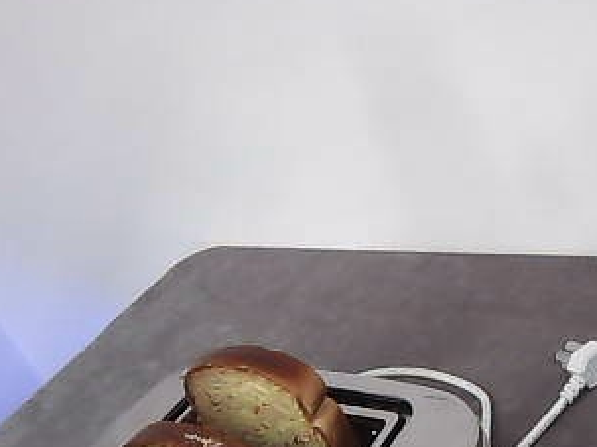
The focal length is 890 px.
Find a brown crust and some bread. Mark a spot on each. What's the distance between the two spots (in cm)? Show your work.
Brown crust: pixel (196, 442), depth ≈ 45.3 cm
Bread: pixel (257, 394), depth ≈ 49.7 cm
Gap across the image ≈ 3.1 cm
Depth gap = 49.7 − 45.3 = 4.4 cm
Straight-line distance = √(gap across the image² + depth gap²) = √(3.1² + 4.4²) = 5.4 cm
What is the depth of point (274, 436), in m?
0.510
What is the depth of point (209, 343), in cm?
96.8
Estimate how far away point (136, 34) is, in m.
0.984
